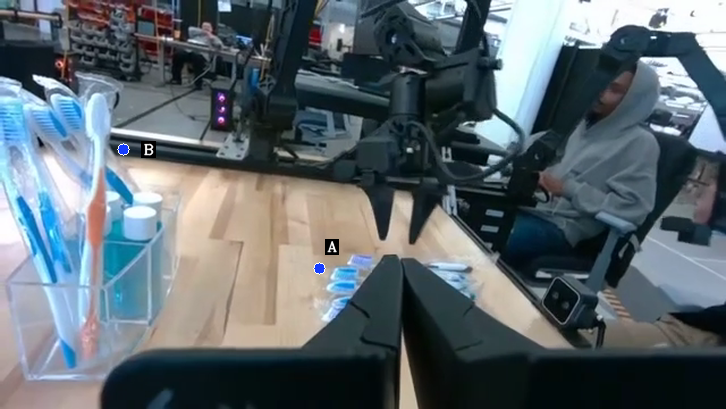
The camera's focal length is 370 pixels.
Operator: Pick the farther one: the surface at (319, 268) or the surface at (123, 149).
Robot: The surface at (123, 149).
